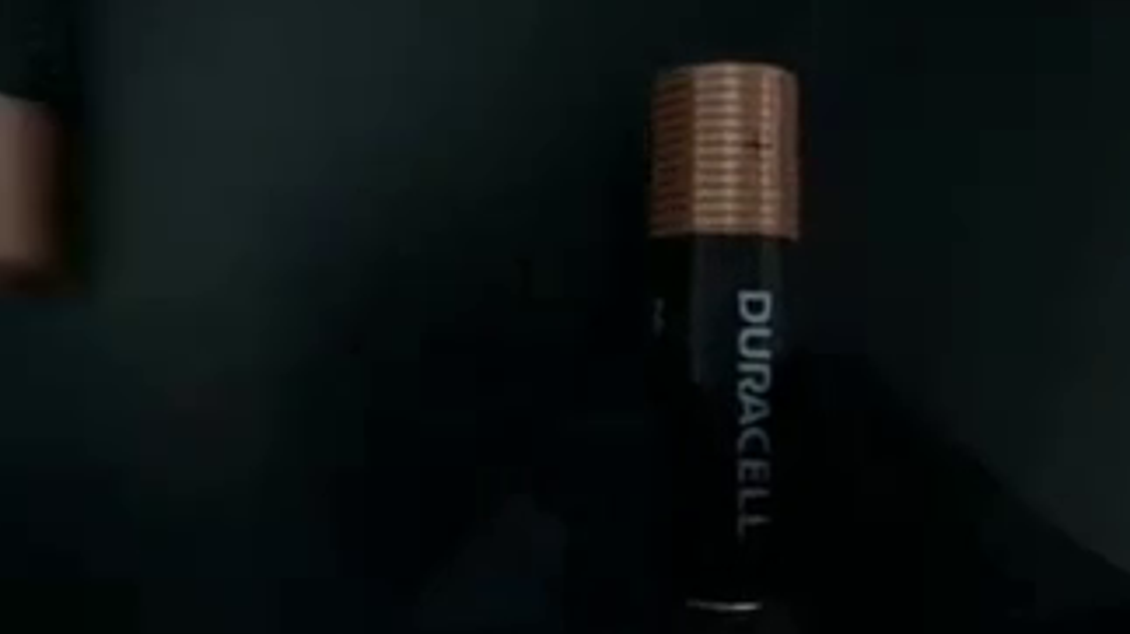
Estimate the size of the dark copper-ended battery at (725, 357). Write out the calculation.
Real span ~ 4.8 cm
Edges: (725, 64), (725, 607)
Span in pixels = 607 - 64 = 543 px
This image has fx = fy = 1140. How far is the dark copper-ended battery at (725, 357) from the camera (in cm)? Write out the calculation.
Distance from the camera = focal length * real span / span in pixels = 1140 * 4.8 / 543 = 10.1 cm
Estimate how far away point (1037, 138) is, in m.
0.137
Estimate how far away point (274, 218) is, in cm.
12.2
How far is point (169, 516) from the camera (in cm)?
11.7
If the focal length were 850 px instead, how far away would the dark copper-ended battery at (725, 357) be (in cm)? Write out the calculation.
Distance from the camera = focal length * real span / span in pixels = 850 * 4.8 / 543 = 7.5 cm
